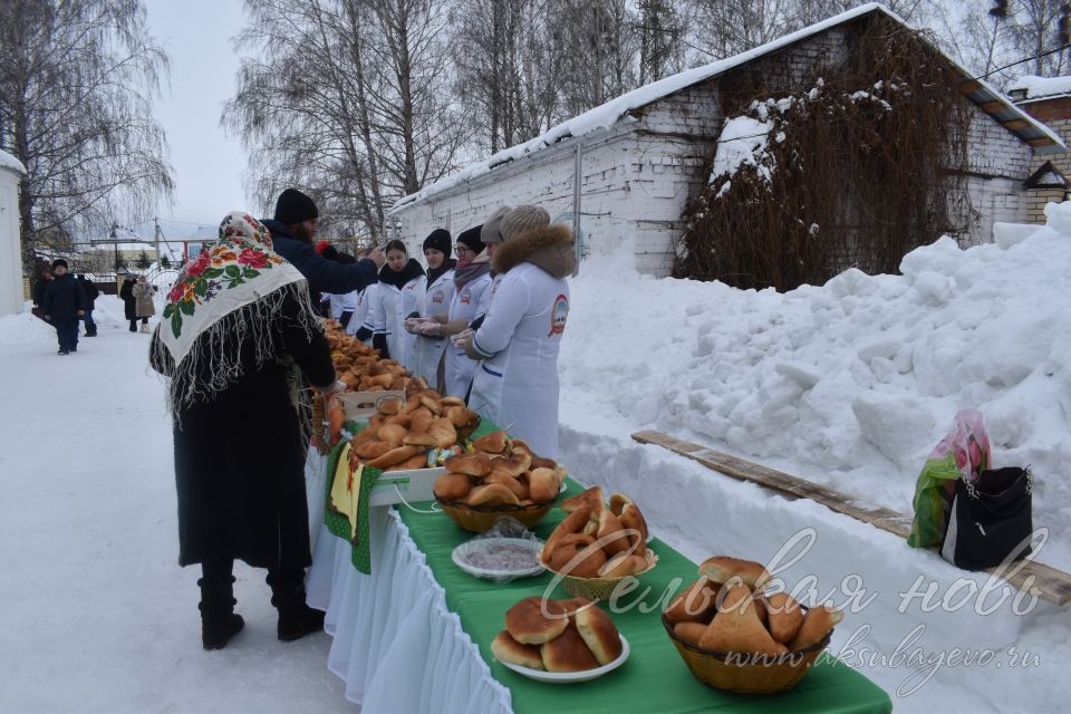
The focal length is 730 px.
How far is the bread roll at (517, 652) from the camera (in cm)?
150.9
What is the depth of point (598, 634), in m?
1.512
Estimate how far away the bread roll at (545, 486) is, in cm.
223.2
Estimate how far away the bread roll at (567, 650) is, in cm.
148.0
